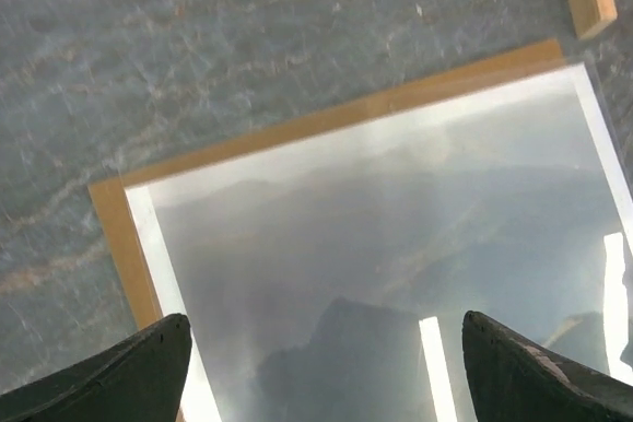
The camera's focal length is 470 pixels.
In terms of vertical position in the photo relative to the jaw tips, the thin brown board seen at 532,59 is further up.
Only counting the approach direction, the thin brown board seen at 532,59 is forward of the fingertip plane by 21.5 centimeters.
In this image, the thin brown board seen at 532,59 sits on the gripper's right.
